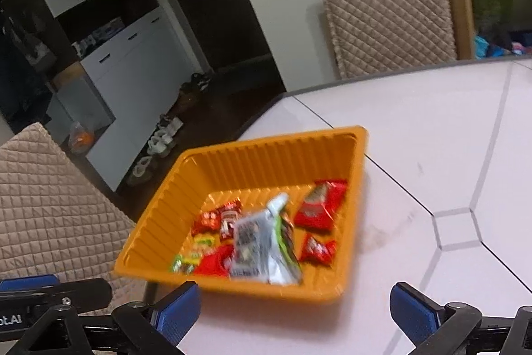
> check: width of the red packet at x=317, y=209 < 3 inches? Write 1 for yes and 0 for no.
1
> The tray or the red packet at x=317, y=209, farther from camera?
The tray.
